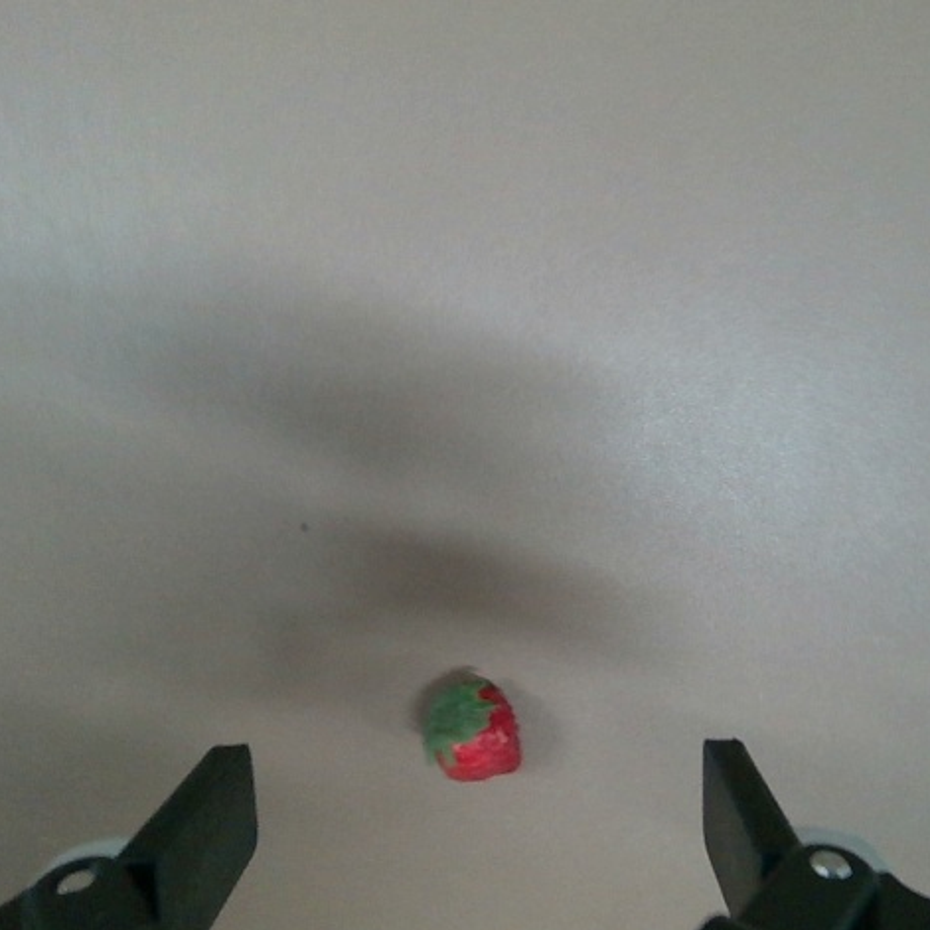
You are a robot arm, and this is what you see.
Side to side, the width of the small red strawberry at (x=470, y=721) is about 3.0 cm.
